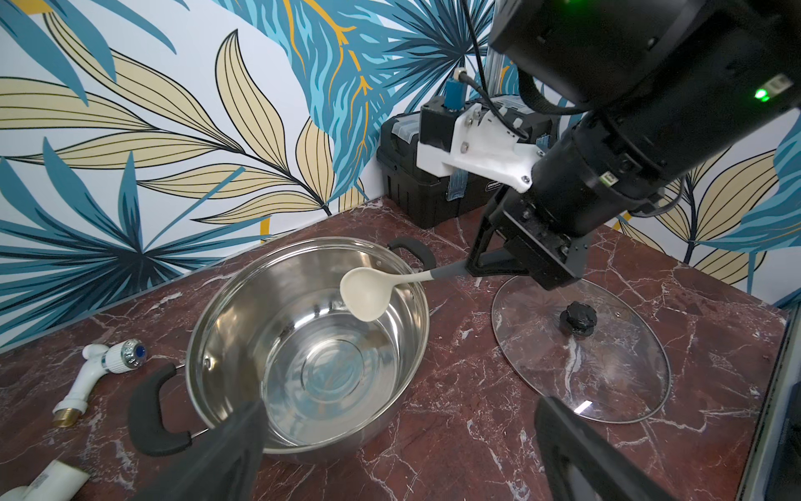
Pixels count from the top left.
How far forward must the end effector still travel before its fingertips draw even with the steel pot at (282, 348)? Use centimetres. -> 24.5
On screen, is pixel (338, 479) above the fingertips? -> no
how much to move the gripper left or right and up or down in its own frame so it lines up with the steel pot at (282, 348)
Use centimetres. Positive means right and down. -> -17.3, 22.1
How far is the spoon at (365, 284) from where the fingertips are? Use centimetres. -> 31.6
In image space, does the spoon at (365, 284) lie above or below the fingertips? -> above
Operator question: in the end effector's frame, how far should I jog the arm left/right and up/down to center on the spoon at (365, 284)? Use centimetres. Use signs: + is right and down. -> -5.0, 13.9
